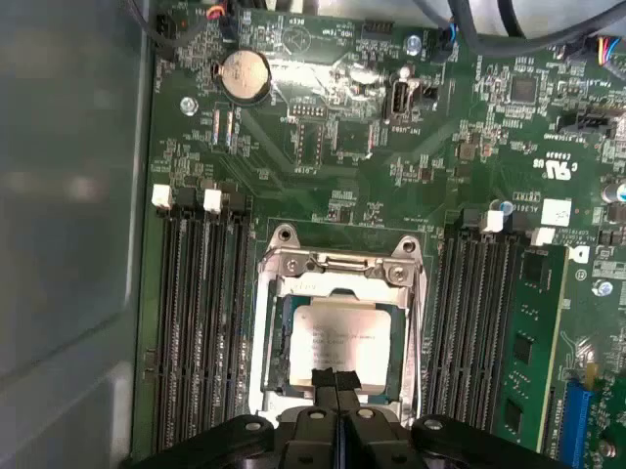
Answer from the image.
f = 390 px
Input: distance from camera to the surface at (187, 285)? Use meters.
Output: 0.171
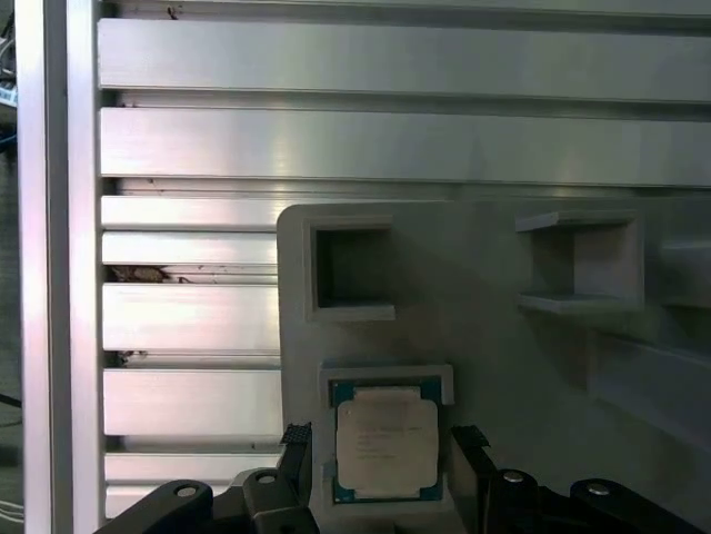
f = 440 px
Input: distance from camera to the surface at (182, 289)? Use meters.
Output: 0.201
